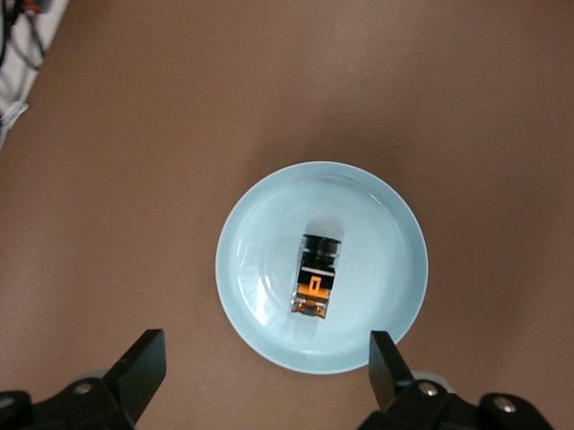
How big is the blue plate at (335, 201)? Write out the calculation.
Actual size ≈ 18.5 cm
Opposite edges: (321, 162), (321, 373)
Size in the image = 373 − 162 = 211 px
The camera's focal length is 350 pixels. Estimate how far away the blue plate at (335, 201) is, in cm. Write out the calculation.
Depth = focal length × actual size / size in the image = 350 × 18.5 / 211 = 30.7 cm
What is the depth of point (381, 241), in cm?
31.5
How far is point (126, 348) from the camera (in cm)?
32.6
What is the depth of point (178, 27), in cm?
33.1
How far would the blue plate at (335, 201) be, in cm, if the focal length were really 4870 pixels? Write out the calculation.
Depth = focal length × actual size / size in the image = 4870 × 18.5 / 211 = 427.0 cm
